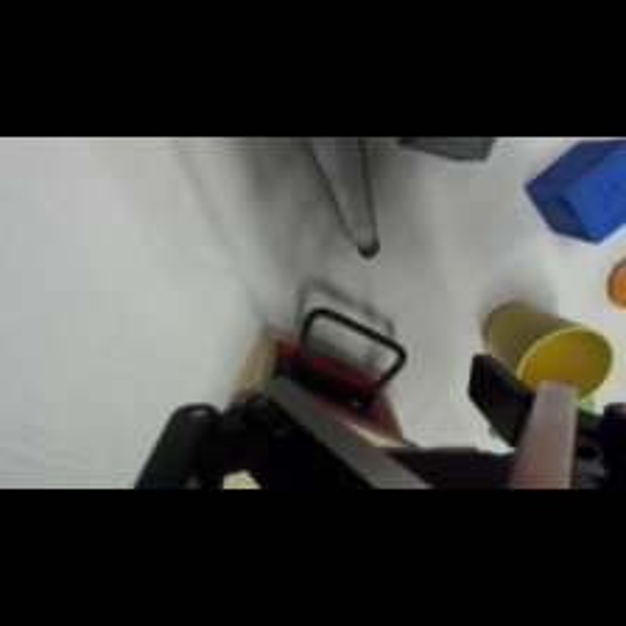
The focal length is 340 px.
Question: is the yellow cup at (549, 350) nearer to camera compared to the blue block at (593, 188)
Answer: no

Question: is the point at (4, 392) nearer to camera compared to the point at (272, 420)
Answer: no

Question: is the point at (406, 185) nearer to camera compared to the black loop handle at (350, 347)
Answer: yes

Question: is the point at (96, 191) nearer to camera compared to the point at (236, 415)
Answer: no

